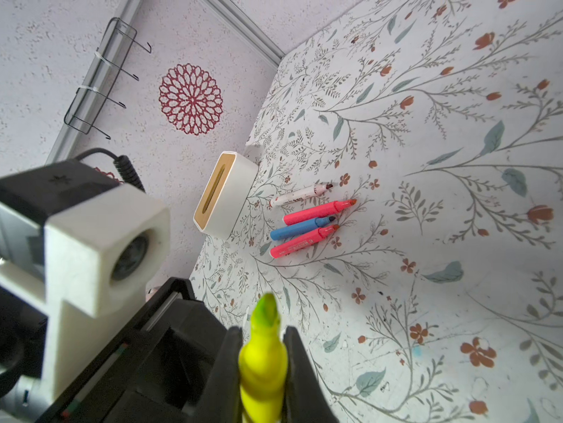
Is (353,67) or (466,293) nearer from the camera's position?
(466,293)

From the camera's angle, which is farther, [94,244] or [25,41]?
[25,41]

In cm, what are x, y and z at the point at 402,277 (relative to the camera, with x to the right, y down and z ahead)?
(10.6, 5.5, 21.9)

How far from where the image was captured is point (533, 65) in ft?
0.66

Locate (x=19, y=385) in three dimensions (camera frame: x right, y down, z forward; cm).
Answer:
(-13.0, 8.1, 10.9)

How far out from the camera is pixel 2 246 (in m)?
0.07

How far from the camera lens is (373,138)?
0.982 ft

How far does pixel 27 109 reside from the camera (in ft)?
1.48

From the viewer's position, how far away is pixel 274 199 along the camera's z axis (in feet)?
1.30

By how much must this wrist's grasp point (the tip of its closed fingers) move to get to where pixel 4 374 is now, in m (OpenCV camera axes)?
(-0.127, 0.027, 0.011)

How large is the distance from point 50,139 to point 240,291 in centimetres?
52.3

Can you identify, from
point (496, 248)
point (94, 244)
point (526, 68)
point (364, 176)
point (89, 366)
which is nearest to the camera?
point (94, 244)

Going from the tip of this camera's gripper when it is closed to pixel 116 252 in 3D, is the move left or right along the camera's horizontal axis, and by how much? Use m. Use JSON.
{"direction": "left", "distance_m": 0.040}

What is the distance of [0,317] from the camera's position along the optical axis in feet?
0.36

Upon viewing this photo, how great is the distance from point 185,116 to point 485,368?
0.69 meters

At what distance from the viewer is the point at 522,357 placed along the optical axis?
0.15 metres

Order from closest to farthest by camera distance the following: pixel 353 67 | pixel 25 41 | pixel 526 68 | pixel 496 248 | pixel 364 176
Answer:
pixel 496 248 → pixel 526 68 → pixel 364 176 → pixel 353 67 → pixel 25 41

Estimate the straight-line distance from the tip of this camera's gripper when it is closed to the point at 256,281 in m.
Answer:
0.30

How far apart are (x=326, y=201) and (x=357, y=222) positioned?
0.06 meters

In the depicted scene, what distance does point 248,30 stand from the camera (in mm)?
646

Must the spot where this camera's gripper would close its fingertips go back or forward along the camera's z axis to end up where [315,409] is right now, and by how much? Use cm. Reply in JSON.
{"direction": "back", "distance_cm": 3.8}

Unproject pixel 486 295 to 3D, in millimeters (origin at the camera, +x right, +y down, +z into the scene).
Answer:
(139, 54, 175)

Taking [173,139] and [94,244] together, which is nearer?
[94,244]

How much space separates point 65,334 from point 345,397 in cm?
22.6

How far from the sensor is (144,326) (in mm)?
122

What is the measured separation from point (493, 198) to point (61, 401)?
27.7 centimetres
